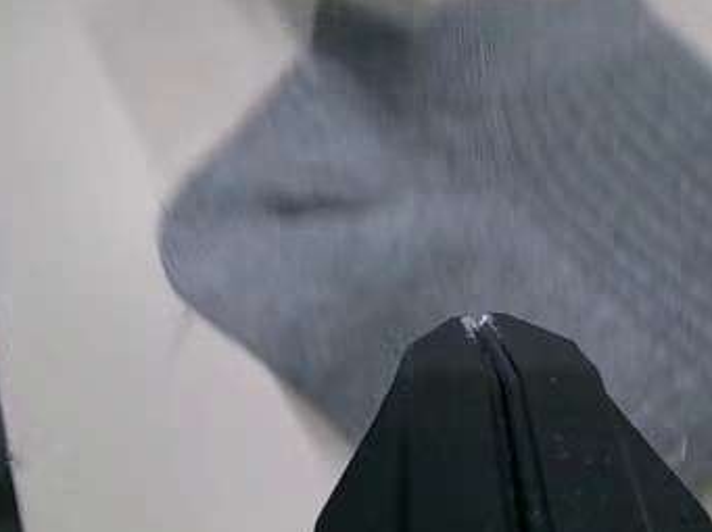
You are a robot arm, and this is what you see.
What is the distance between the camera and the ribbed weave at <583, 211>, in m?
~0.135 metres

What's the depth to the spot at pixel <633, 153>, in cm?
~13.9 centimetres

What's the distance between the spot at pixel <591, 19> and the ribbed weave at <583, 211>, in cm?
~4.9 centimetres

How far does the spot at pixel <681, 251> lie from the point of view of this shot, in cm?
~12.6 centimetres

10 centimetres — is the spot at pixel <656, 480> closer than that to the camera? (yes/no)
yes

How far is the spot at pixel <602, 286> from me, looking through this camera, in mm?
~127 millimetres

